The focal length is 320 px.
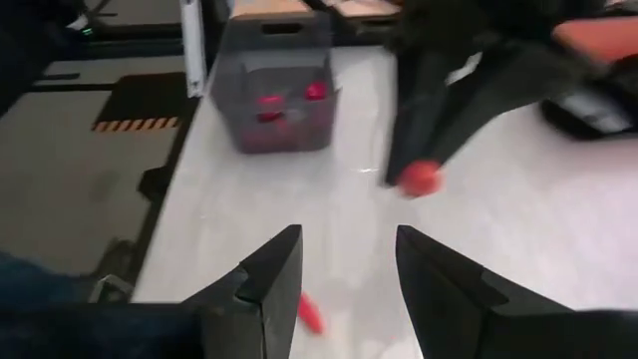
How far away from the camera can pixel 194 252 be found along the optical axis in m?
0.323

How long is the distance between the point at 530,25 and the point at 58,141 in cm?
207.7

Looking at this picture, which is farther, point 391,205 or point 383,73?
point 383,73

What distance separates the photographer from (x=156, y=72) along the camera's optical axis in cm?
196.4

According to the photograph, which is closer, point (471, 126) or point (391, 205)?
point (471, 126)

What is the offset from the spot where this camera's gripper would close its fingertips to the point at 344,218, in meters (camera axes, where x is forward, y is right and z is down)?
(0.231, 0.016, 0.021)

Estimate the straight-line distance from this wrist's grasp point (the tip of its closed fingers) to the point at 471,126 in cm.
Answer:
7.7

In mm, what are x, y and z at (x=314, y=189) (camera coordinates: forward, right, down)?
(364, -5, 9)

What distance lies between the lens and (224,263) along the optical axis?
1.032ft

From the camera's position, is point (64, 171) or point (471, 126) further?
point (64, 171)

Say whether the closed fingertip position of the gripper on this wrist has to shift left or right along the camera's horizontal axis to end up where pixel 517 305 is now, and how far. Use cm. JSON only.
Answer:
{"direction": "right", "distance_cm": 2.6}

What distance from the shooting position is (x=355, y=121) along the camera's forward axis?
431 millimetres

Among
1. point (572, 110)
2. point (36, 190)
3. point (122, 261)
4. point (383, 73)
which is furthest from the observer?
point (36, 190)

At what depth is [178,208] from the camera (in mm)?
356

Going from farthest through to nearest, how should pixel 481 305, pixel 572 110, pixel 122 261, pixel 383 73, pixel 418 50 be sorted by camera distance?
pixel 383 73, pixel 122 261, pixel 572 110, pixel 418 50, pixel 481 305

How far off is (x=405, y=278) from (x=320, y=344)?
0.672 feet

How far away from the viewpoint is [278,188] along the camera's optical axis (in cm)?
36.7

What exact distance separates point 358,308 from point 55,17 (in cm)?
62.6

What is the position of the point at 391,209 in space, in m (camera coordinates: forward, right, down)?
(0.345, 0.077, 0.030)

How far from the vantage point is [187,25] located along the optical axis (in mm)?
472

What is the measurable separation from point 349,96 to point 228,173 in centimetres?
20.4

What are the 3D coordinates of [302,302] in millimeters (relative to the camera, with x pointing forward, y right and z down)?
(278, -14, 104)

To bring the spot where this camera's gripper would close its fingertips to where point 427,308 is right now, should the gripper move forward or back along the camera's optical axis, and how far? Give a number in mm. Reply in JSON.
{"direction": "back", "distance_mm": 28}

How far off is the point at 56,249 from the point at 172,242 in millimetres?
1276

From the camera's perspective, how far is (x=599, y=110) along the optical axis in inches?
5.80

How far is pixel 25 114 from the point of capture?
178.6cm

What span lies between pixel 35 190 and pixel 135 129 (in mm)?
504
